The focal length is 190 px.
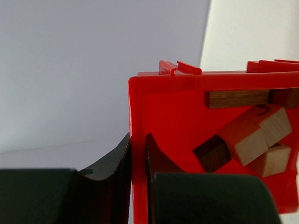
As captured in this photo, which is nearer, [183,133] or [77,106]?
[183,133]

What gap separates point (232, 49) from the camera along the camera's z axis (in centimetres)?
38.7

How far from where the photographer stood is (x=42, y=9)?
408 mm

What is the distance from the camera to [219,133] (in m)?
0.181

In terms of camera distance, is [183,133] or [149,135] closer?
[149,135]

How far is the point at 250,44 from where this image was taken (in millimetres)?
325

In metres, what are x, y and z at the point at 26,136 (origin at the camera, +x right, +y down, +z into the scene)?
(-0.456, 0.089, 0.683)

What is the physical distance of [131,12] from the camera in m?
0.436

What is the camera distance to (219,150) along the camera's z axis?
0.170 m

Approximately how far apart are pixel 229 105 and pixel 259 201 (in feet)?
0.449

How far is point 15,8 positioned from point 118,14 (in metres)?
0.219

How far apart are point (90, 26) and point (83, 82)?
17.3 cm

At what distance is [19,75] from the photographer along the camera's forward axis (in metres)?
0.512

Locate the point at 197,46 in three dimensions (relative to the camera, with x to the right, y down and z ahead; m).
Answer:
(0.132, -0.181, 0.518)

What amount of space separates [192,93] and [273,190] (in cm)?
11.5

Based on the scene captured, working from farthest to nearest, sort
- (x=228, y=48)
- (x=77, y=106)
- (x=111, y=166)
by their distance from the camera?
(x=77, y=106), (x=228, y=48), (x=111, y=166)

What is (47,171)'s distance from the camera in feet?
0.113
